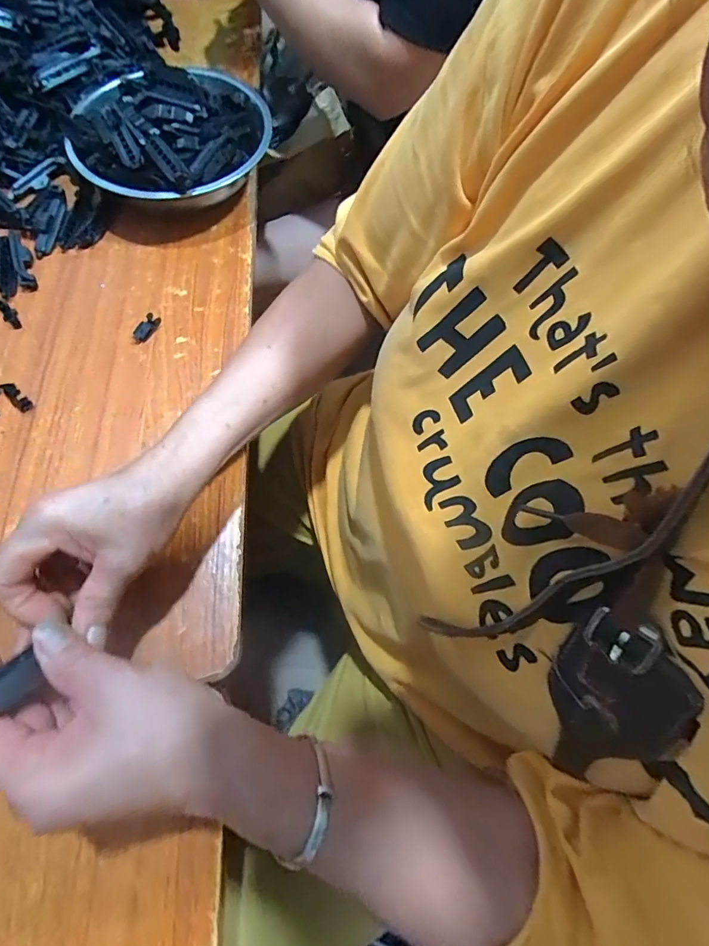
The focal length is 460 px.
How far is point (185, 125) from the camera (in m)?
0.446
